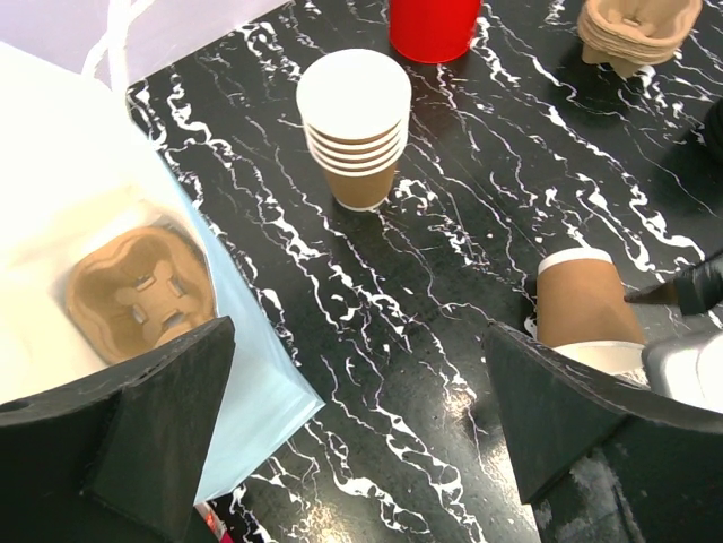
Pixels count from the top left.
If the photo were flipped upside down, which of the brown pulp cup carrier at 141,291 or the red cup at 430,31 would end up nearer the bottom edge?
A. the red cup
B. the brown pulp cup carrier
A
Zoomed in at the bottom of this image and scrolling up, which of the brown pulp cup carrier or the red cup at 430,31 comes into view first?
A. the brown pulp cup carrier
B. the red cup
A
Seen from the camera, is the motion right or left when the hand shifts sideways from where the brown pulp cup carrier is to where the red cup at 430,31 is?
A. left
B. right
B
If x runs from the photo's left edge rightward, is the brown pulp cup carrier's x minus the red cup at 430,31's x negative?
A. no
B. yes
B
